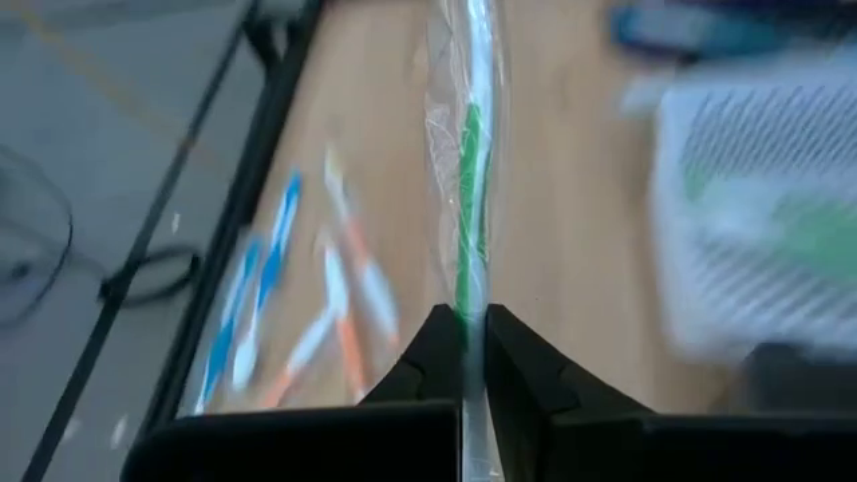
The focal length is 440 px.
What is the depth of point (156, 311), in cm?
138.9
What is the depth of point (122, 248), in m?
1.56
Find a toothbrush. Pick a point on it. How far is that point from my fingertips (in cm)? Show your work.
Where the fingertips would meet: at (472, 321), depth: about 11.0 cm
Toothbrush: at (272, 268), depth: about 33.5 cm
Forward = object depth - fingertip depth = 33.5 - 11.0 = 22.5 cm
Right of the fingertips: about -13.3 cm
Down from the fingertips: about -0.1 cm
Straight-line distance = sqrt(forward^2 + right^2 + down^2) = sqrt(22.5^2 + (-13.3)^2 + (-0.1)^2) = 26.1 cm
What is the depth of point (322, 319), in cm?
30.9
